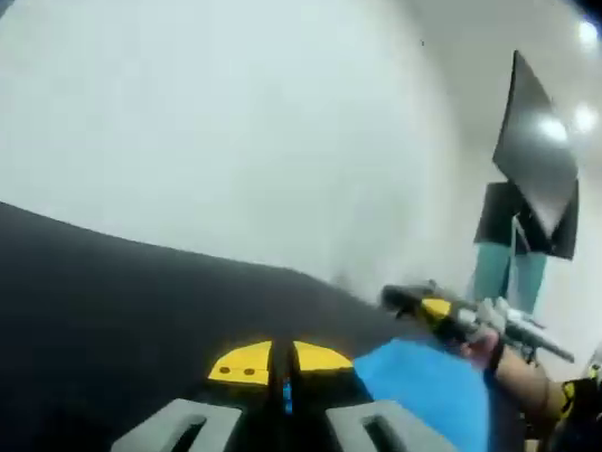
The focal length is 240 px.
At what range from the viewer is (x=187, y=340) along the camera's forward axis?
17.6cm

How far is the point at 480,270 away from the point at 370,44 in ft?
3.557

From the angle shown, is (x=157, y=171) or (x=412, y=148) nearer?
(x=157, y=171)

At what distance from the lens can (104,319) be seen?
140 mm

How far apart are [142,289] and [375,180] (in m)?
0.894

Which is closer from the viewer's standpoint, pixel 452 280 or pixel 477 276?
pixel 477 276

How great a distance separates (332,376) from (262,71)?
650mm

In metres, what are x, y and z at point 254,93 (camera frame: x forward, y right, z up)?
(0.524, -0.112, 0.336)

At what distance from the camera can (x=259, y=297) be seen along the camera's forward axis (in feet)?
1.225

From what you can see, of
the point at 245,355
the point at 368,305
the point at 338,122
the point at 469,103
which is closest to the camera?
the point at 245,355

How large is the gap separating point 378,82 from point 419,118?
413mm

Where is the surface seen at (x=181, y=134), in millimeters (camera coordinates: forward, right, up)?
(440, -254, 201)

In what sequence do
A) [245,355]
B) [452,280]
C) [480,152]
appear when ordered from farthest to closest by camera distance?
[452,280] → [480,152] → [245,355]

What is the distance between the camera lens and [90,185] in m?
0.329

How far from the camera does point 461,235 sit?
6.492 ft

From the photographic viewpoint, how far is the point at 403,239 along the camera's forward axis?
1216mm

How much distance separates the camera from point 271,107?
0.565m

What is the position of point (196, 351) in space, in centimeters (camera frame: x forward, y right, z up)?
(16.6, -8.8, -10.6)

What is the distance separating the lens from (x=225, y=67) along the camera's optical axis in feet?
1.497

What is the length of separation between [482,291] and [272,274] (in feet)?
2.935

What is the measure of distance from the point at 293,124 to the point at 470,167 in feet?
6.878

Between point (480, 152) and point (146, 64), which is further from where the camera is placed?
point (480, 152)

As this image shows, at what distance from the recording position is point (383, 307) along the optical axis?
1.269 metres
